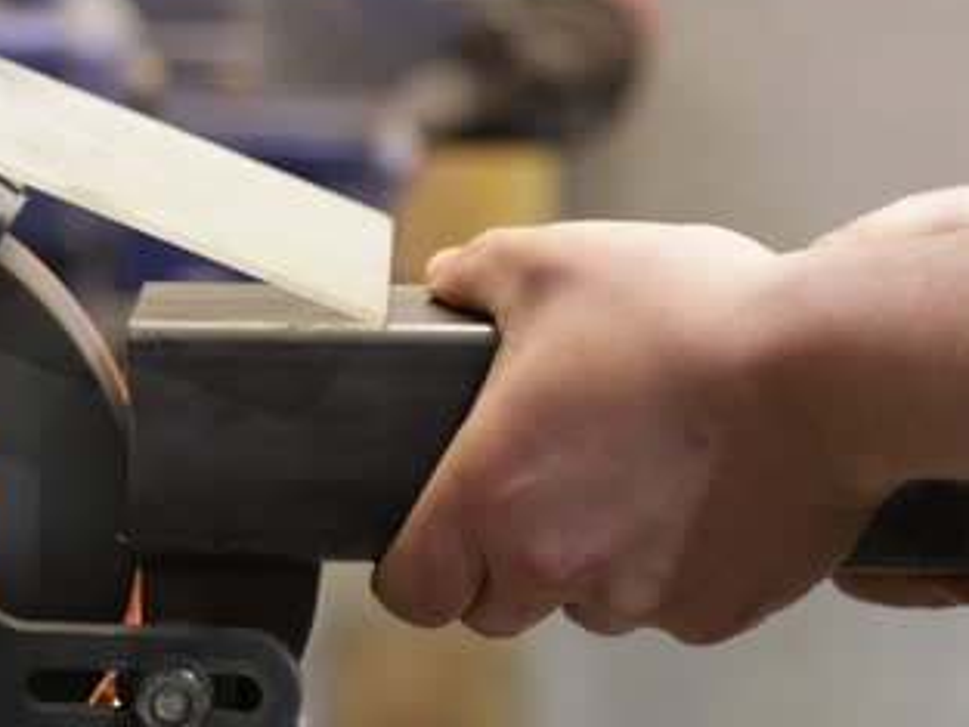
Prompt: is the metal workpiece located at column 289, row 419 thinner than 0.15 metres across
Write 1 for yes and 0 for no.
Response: 1

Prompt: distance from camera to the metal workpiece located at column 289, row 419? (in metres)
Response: Somewhere near 0.735 metres.

